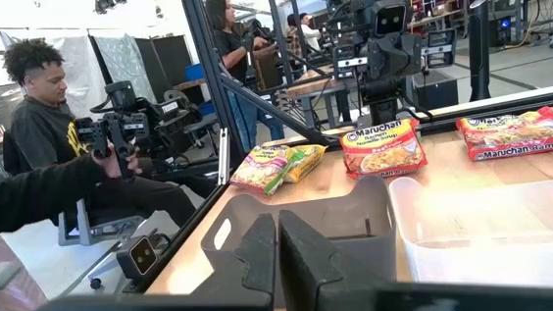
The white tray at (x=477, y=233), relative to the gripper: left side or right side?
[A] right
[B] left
[A]
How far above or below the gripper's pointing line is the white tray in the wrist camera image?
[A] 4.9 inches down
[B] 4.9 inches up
[A]
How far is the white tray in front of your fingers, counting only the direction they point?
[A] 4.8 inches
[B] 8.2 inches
[B]
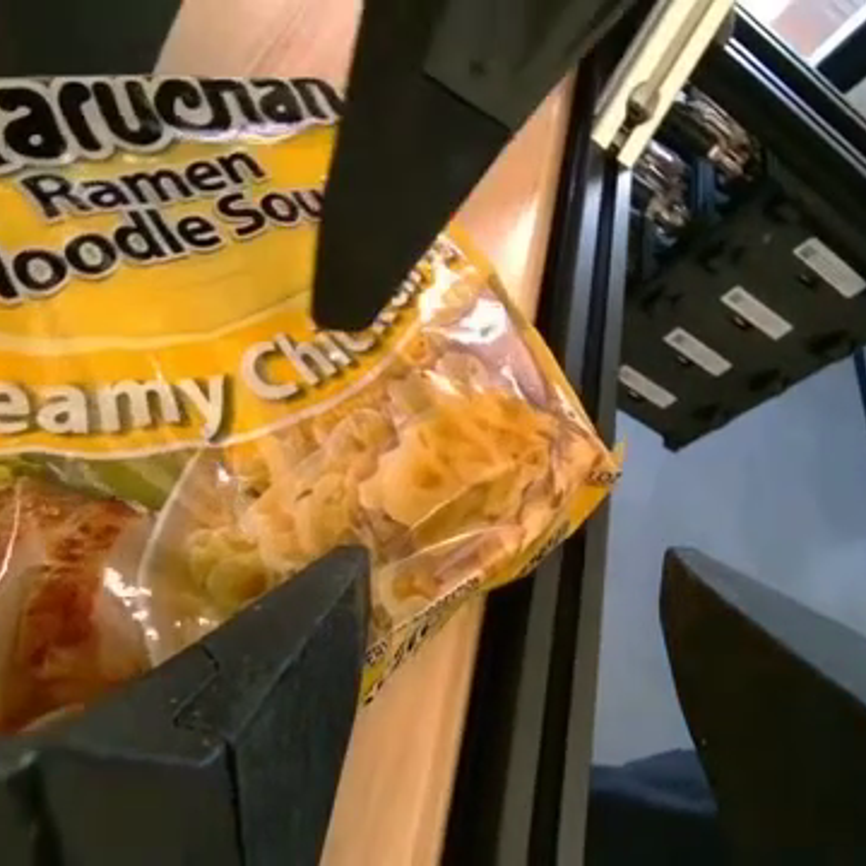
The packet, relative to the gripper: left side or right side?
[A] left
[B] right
[A]
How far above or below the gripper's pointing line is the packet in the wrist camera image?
0.7 inches up
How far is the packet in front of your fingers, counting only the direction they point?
0.3 inches
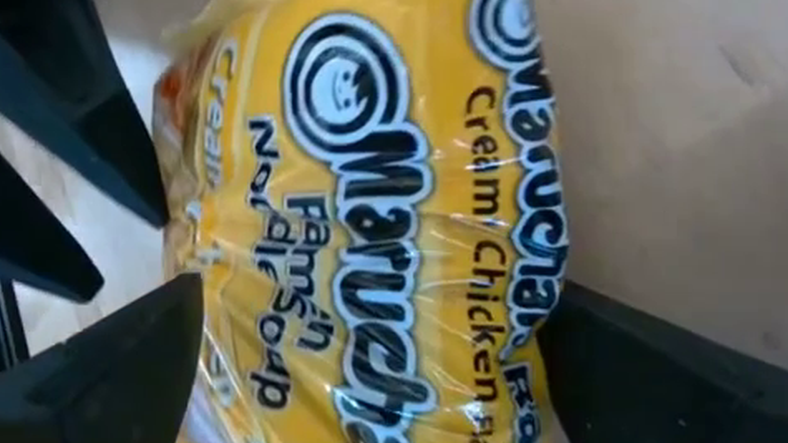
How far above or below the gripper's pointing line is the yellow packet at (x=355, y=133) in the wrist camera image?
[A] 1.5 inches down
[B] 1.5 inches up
[B]
